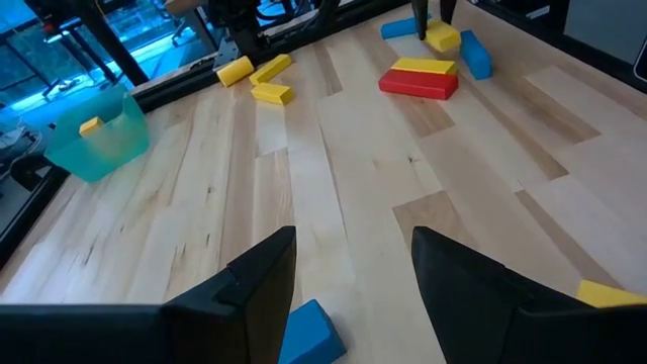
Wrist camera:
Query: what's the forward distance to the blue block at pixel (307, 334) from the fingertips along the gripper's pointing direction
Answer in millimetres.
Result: About 56 millimetres, forward only.
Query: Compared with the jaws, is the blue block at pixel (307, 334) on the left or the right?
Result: From what I can see, left.
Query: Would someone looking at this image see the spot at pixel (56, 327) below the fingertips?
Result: Yes.
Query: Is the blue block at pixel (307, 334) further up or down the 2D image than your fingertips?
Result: The blue block at pixel (307, 334) is further down in the 2D image.
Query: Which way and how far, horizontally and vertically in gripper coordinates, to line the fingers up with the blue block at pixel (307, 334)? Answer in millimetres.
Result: Shift 21 millimetres left and 95 millimetres down.
